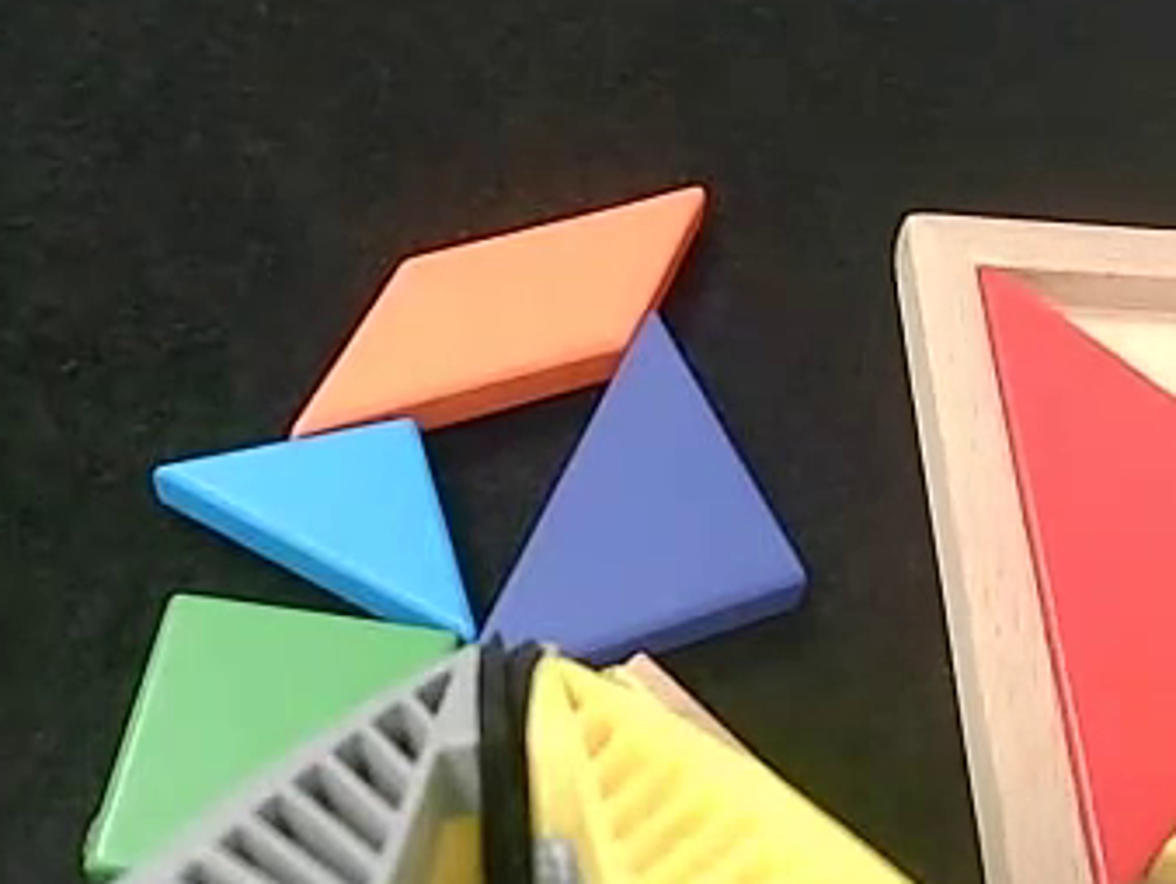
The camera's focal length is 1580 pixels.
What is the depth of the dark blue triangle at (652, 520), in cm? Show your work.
Actual span ≈ 3.3 cm
Edge pixels: (564, 473), (800, 599)
Apparent span = sqrt((800 - 564)^2 + (599 - 473)^2) = 268 px
Distance from the camera = focal length * actual span / apparent span = 1580 * 3.3 / 268 = 19.5 cm
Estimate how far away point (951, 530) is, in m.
0.200
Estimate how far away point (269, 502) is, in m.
0.192
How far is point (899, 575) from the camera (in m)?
0.203
